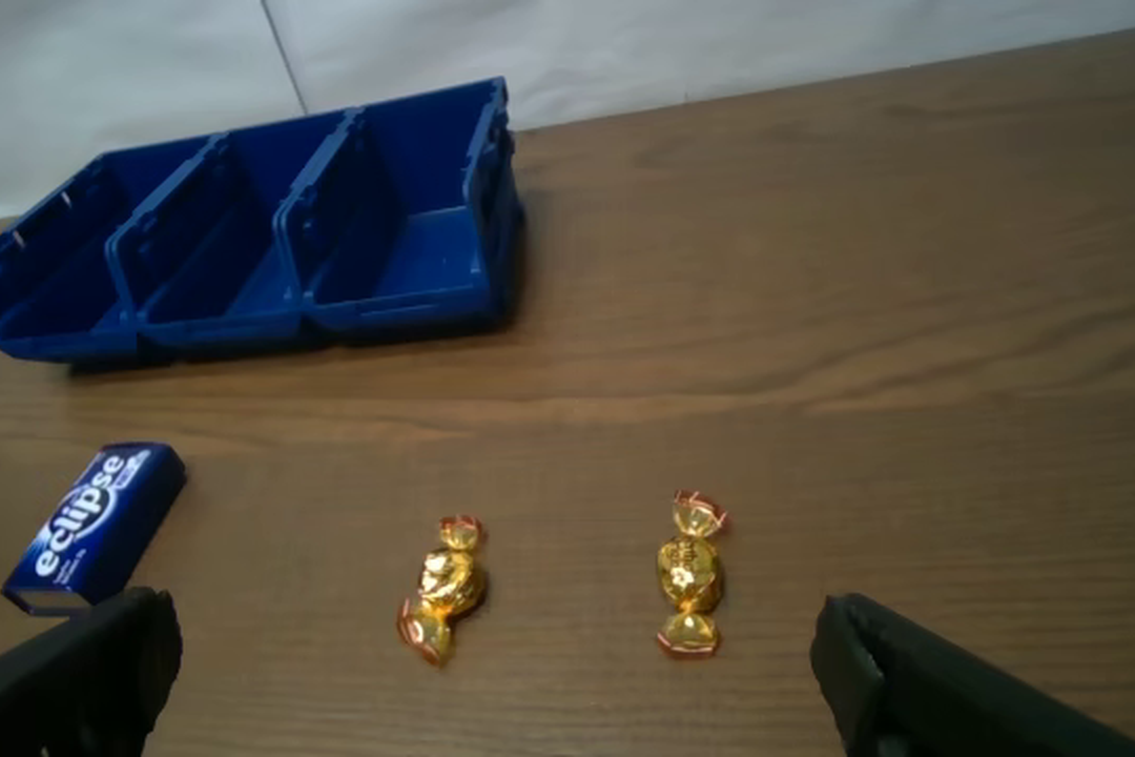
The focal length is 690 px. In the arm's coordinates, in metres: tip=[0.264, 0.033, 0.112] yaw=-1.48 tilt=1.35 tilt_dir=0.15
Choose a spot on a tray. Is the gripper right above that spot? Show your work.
Tray: at (255, 232)
Where the gripper would land: below the image
Offset right in the image ~ -0.209 m
Offset up in the image ~ 0.370 m
Image right, in the arm's axes = (cos(yaw), sin(yaw)) = (cos(-1.48), sin(-1.48)) = (0.091, -0.996)
Image up, in the arm's axes = (-sin(yaw), cos(yaw)) = (0.996, 0.091)
Move = offset right * image right + offset up * image up = -0.209 * (0.091, -0.996) + 0.370 * (0.996, 0.091) = (0.350, 0.242) m
Goal = tip + move = (0.264, 0.033) + (0.350, 0.242) = (0.614, 0.275) m
Distance to move = sqrt(0.350**2 + 0.242**2) = 0.426 m
Lined up (within 0.02 m)? 0.426 >= 0.02, so no
